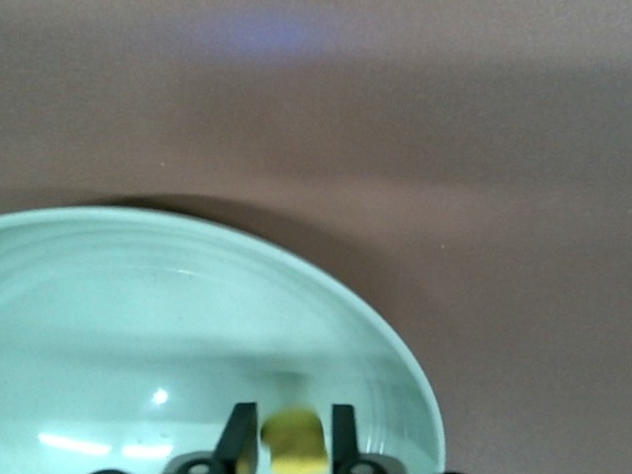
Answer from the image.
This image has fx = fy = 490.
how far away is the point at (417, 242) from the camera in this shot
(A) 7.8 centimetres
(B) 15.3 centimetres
(B) 15.3 centimetres
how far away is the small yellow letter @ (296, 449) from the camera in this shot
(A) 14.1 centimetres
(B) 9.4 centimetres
(A) 14.1 centimetres
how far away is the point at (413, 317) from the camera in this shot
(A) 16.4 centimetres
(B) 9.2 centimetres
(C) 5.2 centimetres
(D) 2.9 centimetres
(A) 16.4 centimetres
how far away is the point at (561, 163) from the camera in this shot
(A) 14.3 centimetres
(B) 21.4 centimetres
(A) 14.3 centimetres
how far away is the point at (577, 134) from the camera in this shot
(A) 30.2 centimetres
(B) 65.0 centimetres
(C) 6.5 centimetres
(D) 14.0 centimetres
(D) 14.0 centimetres
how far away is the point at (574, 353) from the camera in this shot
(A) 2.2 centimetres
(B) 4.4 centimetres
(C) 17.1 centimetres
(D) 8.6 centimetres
(C) 17.1 centimetres
